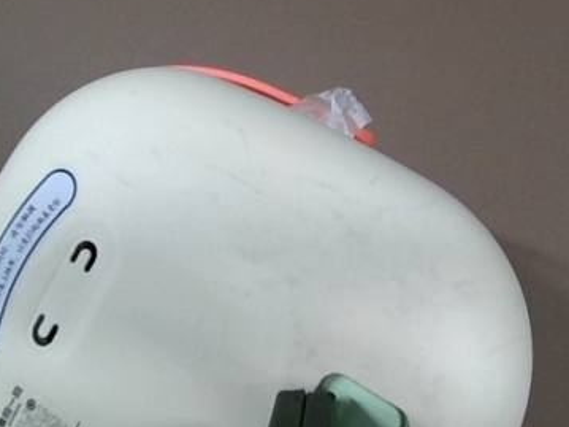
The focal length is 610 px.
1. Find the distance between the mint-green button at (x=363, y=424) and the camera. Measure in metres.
0.153
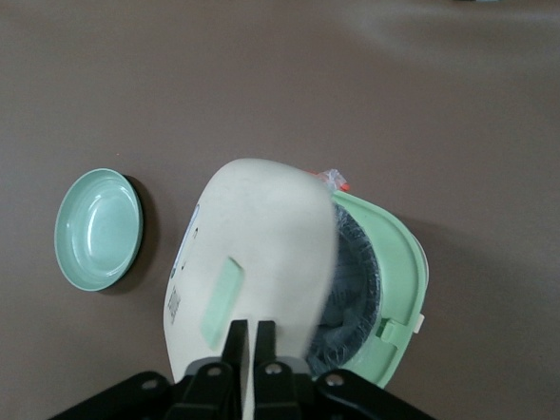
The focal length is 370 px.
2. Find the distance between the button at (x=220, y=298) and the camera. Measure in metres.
0.194
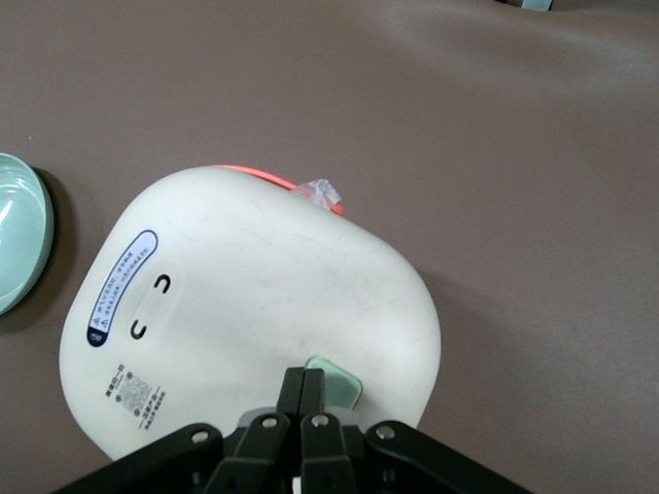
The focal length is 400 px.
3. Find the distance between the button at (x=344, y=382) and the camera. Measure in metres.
0.160
